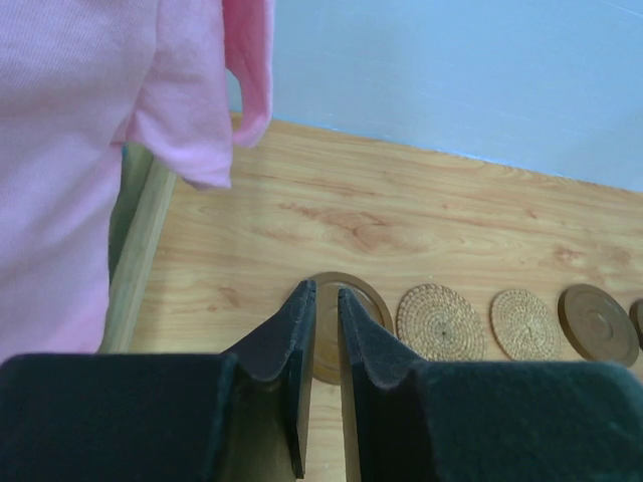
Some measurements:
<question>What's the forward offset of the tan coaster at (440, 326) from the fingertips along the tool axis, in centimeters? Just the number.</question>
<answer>12.0</answer>
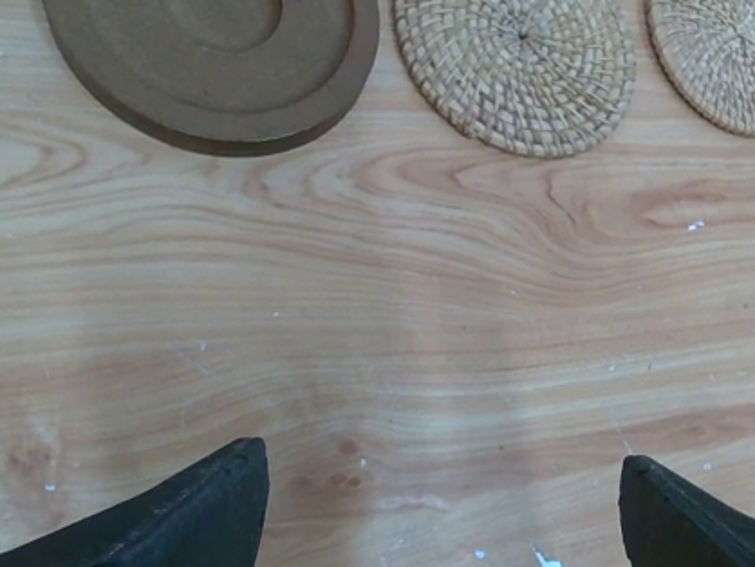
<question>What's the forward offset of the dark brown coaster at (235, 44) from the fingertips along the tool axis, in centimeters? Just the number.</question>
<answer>15.7</answer>
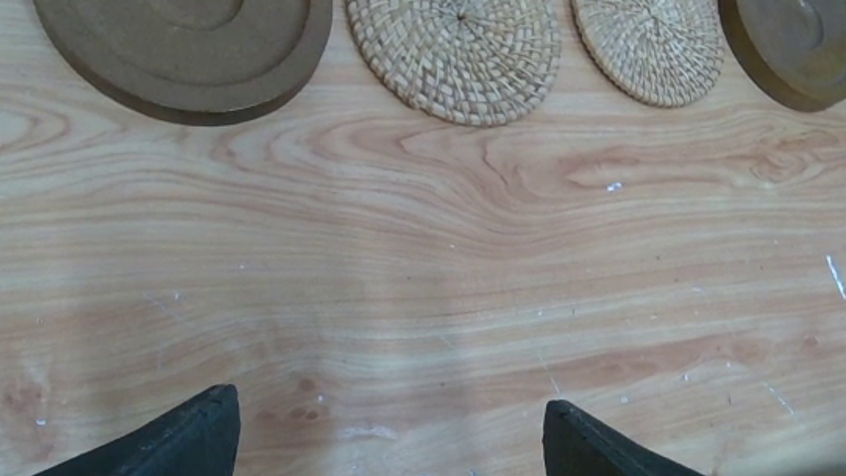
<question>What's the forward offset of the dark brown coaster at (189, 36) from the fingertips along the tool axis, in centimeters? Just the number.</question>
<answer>14.5</answer>
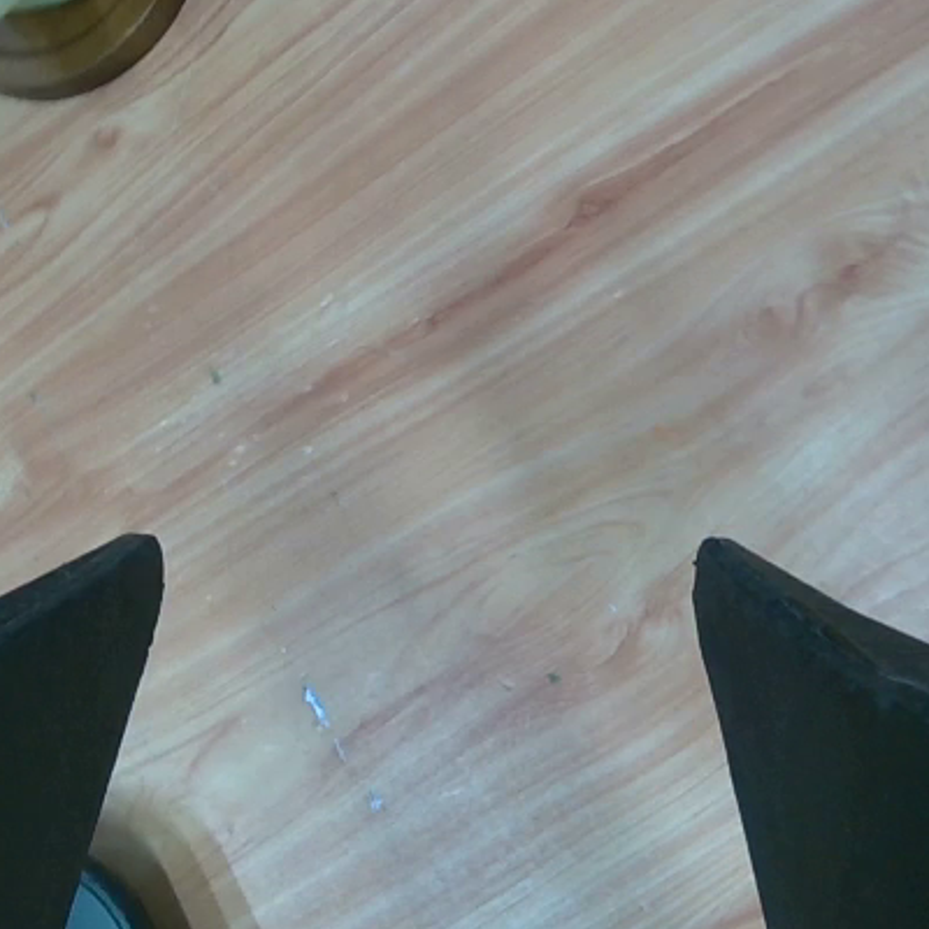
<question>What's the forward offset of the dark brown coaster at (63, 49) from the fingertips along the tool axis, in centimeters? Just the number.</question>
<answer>19.8</answer>
